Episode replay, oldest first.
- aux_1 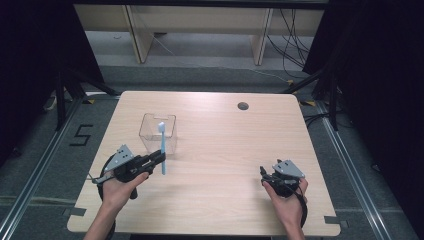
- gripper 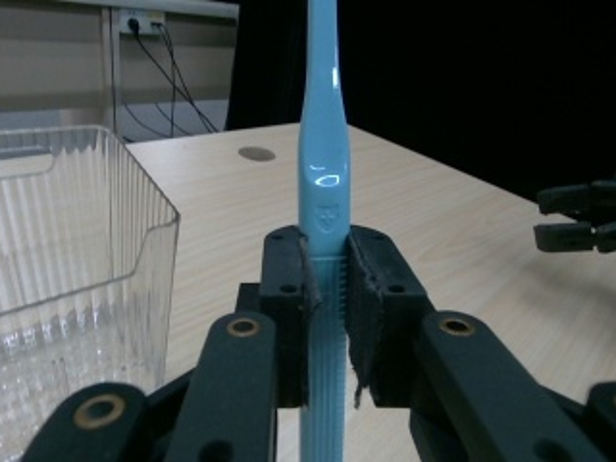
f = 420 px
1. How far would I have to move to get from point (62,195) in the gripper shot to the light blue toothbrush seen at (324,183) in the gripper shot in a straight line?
0.178 m
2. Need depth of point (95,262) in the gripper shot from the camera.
0.239 m
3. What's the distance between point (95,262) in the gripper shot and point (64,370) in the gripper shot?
0.087 m
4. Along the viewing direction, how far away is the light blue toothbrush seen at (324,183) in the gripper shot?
0.095 m
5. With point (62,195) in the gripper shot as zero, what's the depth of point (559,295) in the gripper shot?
0.165 m
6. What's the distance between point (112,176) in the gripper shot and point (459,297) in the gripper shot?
0.272 m
